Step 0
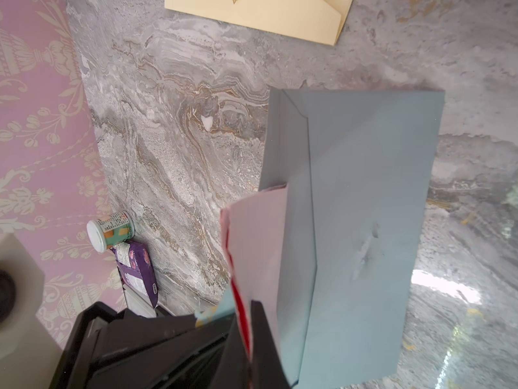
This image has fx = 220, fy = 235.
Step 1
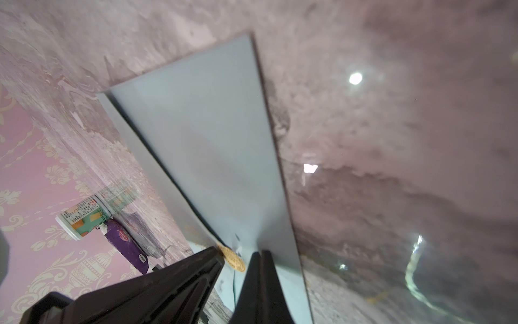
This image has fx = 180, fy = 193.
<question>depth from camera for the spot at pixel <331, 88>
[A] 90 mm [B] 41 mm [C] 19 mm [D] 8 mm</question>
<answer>[B] 41 mm</answer>
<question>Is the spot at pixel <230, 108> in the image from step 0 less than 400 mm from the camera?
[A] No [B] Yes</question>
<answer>[B] Yes</answer>
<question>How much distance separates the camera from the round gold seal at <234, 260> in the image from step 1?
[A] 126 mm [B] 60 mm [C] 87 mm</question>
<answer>[A] 126 mm</answer>
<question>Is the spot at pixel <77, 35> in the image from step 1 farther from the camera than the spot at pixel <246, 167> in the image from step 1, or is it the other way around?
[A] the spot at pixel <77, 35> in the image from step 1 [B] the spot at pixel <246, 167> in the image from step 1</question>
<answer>[A] the spot at pixel <77, 35> in the image from step 1</answer>
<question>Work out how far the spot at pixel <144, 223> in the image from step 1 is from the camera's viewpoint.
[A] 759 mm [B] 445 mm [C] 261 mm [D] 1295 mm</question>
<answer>[C] 261 mm</answer>
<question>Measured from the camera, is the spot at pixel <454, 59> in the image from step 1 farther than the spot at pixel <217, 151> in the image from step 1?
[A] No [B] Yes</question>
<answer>[A] No</answer>
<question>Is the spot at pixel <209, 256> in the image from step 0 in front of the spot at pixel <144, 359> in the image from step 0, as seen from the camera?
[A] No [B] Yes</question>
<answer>[A] No</answer>
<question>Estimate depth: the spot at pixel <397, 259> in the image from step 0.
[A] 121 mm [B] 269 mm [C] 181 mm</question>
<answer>[C] 181 mm</answer>
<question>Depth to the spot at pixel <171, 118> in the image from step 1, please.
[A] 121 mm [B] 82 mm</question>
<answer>[B] 82 mm</answer>
